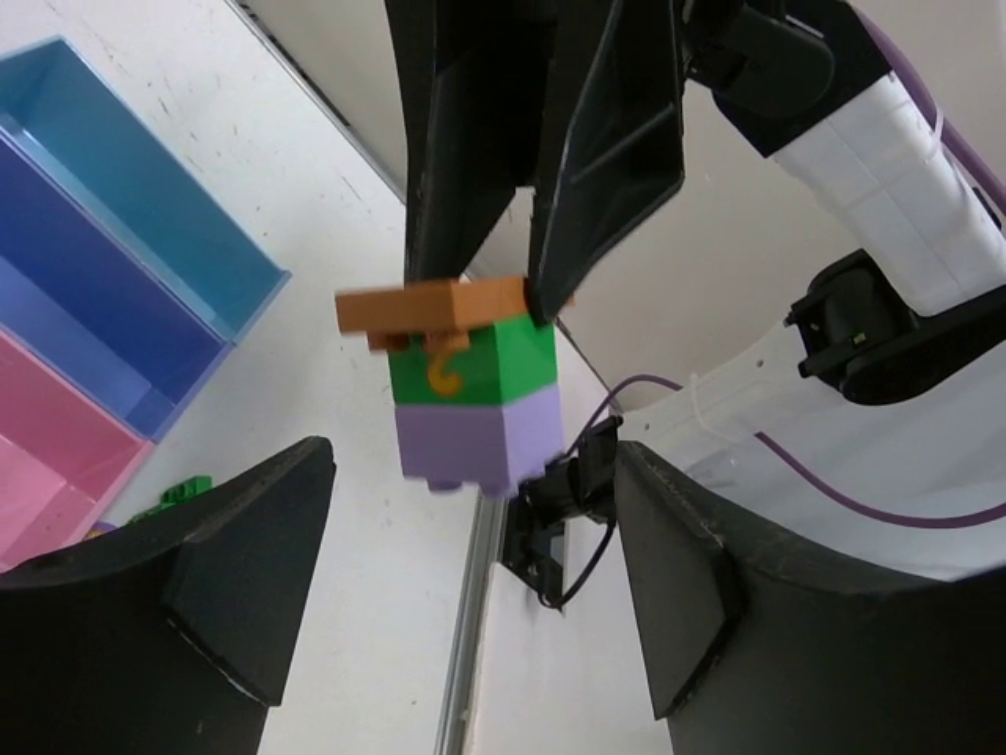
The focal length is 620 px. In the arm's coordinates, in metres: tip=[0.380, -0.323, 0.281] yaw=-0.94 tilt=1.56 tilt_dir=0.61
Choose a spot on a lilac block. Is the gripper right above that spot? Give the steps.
Lilac block: at (494, 447)
Going straight down, the gripper lands at: (469, 452)
Offset right in the image: about -0.002 m
Offset up in the image: about -0.002 m
Image right, in the arm's axes = (cos(yaw), sin(yaw)) = (cos(-0.94), sin(-0.94)) = (0.590, -0.808)
Image up, in the arm's axes = (-sin(yaw), cos(yaw)) = (0.808, 0.590)
Move = offset right * image right + offset up * image up = -0.002 * (0.590, -0.808) + (-0.002) * (0.808, 0.590) = (-0.003, 0.000) m
Target = tip + move = (0.380, -0.323) + (-0.003, 0.000) = (0.377, -0.323) m
Distance to move = sqrt((-0.003)^2 + 0.000^2) = 0.003 m
Lined up (within 0.02 m)? 0.003 < 0.02, so yes
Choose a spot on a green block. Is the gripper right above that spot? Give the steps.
Green block: at (508, 362)
Going straight down, the gripper lands at: (469, 452)
Offset right in the image: about -0.010 m, after correcting for the viewing angle (in raw pixels, the point is right of the landing spot)
Offset up in the image: about 0.012 m
Image right, in the arm's axes = (cos(yaw), sin(yaw)) = (cos(-0.94), sin(-0.94)) = (0.590, -0.808)
Image up, in the arm's axes = (-sin(yaw), cos(yaw)) = (0.808, 0.590)
Move = offset right * image right + offset up * image up = -0.010 * (0.590, -0.808) + 0.012 * (0.808, 0.590) = (0.004, 0.015) m
Target = tip + move = (0.380, -0.323) + (0.004, 0.015) = (0.384, -0.308) m
Distance to move = sqrt(0.004^2 + 0.015^2) = 0.016 m
Lined up (within 0.02 m)? 0.016 < 0.02, so yes
